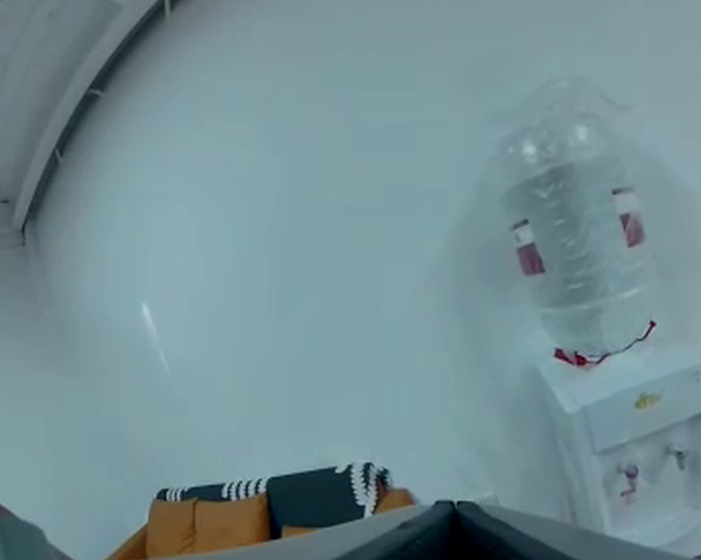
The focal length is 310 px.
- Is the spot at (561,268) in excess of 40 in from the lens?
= Nope.
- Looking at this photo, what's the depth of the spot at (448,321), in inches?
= 30.1
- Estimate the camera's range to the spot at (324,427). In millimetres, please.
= 966
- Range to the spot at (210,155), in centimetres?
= 110.9
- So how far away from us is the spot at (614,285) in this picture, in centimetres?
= 37.9
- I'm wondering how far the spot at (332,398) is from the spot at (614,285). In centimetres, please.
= 83.8
